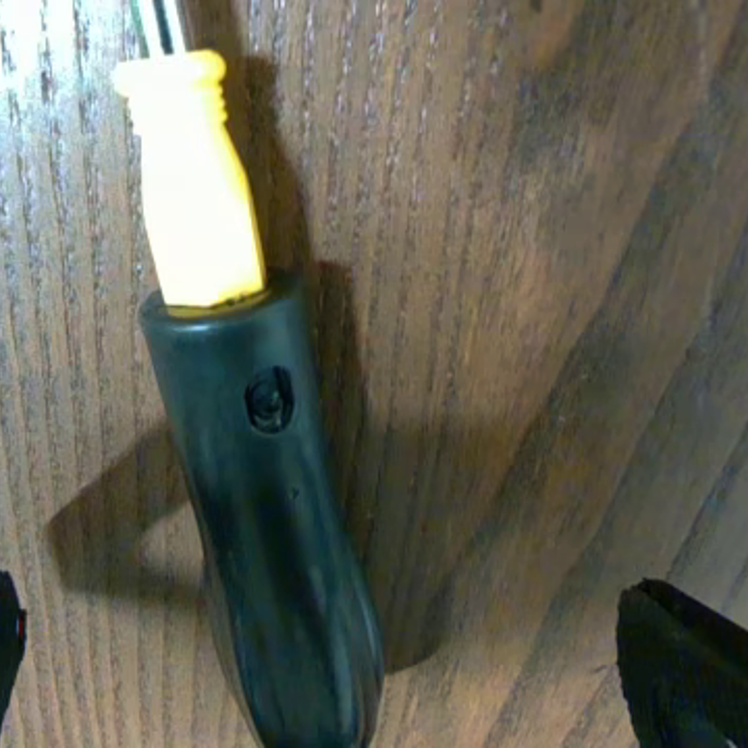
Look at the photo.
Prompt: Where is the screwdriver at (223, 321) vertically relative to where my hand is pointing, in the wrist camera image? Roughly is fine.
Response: Up by 2 inches

